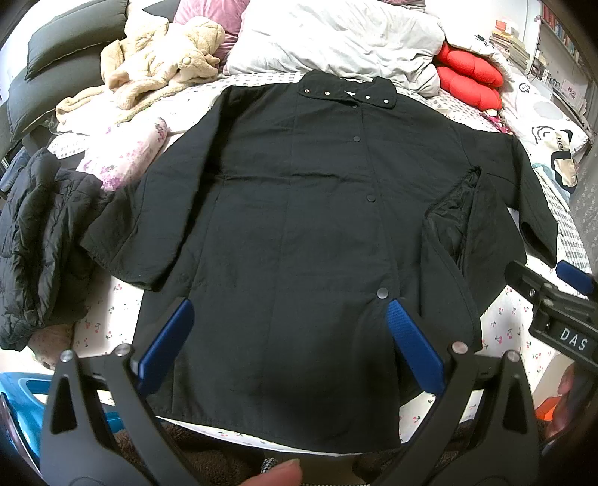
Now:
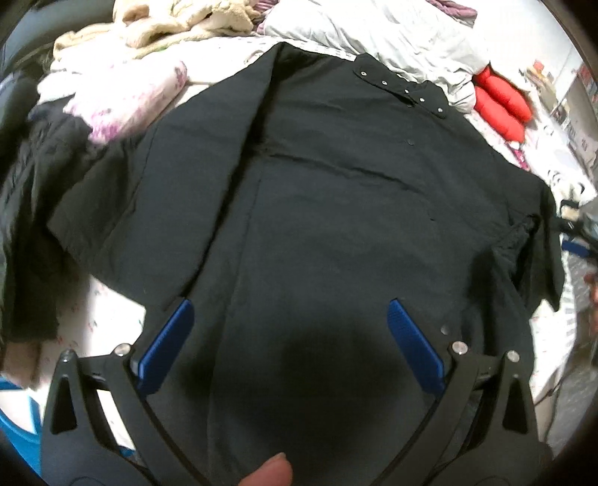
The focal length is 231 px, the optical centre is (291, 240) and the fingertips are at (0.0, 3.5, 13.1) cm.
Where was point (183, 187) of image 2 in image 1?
[165, 212]
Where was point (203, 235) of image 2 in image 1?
[176, 240]
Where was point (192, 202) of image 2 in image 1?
[170, 221]
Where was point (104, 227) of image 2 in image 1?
[117, 243]
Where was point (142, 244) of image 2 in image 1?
[141, 251]
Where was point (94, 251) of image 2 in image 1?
[111, 258]
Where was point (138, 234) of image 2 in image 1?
[138, 245]
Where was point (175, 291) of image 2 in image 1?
[158, 274]
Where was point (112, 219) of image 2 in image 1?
[122, 238]
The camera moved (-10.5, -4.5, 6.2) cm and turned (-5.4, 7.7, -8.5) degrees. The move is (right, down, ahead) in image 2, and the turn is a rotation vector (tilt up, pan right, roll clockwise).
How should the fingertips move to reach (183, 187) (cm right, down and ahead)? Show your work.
Match in image 1: (165, 212)
Lens distortion: too large to triangulate
Depth ≈ 20.5 cm
Right of the camera ≈ -10.6 cm
Down from the camera ≈ -5.2 cm
From the fingertips = (right, down, depth) - fingertips = (-10.6, -5.2, 20.5) - (0.0, 3.5, 13.1) = (-10.6, -8.7, 7.4) cm
Would closing now pinch that exact spot? no
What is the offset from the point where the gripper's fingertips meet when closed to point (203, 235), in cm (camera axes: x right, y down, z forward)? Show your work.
Match in image 1: (176, 240)
Lens distortion: too large to triangulate
Depth ≈ 19.2 cm
Right of the camera ≈ -7.7 cm
Down from the camera ≈ -0.5 cm
From the fingertips = (right, down, depth) - fingertips = (-7.7, -0.5, 19.2) - (0.0, 3.5, 13.1) = (-7.7, -4.0, 6.1) cm
Would closing now pinch that exact spot? no
